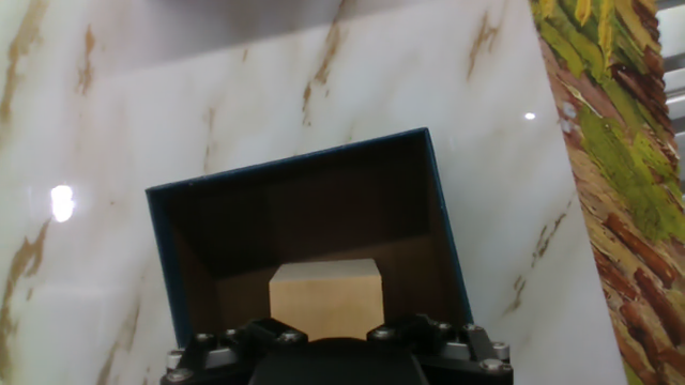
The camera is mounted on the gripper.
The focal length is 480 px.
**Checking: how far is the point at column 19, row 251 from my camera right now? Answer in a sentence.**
The distance between the lens and the point at column 19, row 251 is 12 inches.

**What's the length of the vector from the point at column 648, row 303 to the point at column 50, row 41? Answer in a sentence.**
The point at column 648, row 303 and the point at column 50, row 41 are 17 inches apart.

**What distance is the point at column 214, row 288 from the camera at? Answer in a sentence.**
The depth of the point at column 214, row 288 is 12 inches.

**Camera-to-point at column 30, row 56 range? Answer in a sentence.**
The distance between the lens and the point at column 30, row 56 is 12 inches.

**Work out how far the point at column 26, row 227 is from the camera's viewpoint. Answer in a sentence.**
Along the camera's viewing axis, the point at column 26, row 227 is 12 inches out.

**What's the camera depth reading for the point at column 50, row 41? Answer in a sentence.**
By my estimate, the point at column 50, row 41 is 12 inches from the camera.

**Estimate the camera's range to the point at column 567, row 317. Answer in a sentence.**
Measured from the camera, the point at column 567, row 317 is 12 inches away.

